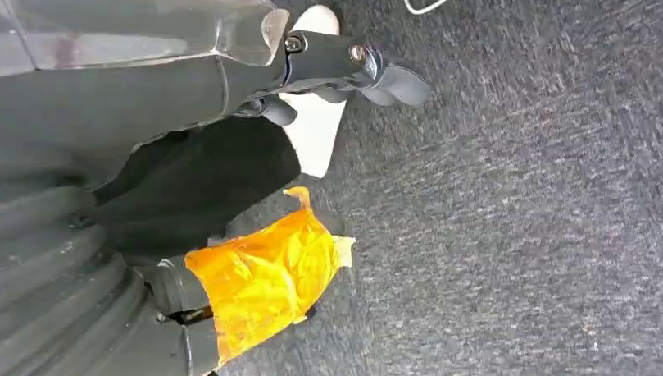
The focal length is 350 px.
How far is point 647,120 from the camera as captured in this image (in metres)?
0.462

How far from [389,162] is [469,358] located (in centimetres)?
38.0

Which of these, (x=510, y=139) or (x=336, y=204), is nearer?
(x=510, y=139)

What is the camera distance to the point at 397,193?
0.679m

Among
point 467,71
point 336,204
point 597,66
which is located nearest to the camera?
point 597,66

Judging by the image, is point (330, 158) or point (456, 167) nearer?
point (456, 167)

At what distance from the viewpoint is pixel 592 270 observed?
49.8 centimetres

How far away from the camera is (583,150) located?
504 mm

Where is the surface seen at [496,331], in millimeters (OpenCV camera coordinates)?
(277, 240, 575)

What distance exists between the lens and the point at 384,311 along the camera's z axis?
697 millimetres

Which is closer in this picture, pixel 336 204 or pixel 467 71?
pixel 467 71

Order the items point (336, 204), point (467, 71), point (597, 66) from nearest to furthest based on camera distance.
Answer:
point (597, 66), point (467, 71), point (336, 204)

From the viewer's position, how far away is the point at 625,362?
1.551 feet

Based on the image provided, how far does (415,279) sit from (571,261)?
25.9 centimetres

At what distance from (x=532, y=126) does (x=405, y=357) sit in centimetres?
47.7

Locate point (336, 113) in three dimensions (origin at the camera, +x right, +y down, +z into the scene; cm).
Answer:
(1.0, -14.5, 69.0)

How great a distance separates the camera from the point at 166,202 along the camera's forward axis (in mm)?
508

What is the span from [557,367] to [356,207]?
1.422 feet

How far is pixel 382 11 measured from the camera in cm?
69.1

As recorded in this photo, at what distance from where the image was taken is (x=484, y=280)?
0.586 m

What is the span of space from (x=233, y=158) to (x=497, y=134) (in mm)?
440

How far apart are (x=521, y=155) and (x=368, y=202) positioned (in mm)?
295

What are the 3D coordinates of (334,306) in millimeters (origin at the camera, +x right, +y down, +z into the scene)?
(8, 259, 766)
